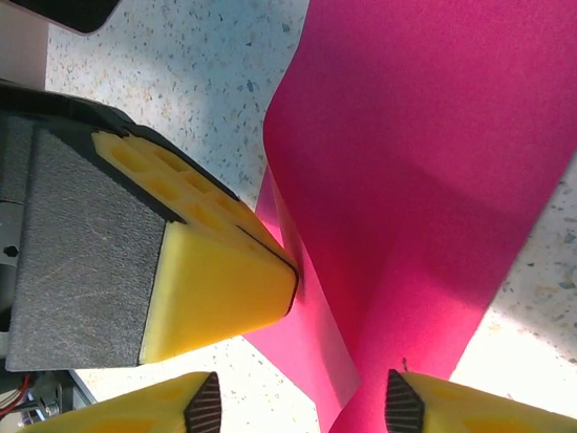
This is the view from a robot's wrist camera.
Lining the jaws up with the pink sheet at (x=433, y=109) requires a translation of 37 millimeters to the right and 54 millimeters up.
In camera coordinates, the pink sheet at (x=433, y=109) has a depth of 117 millimeters.
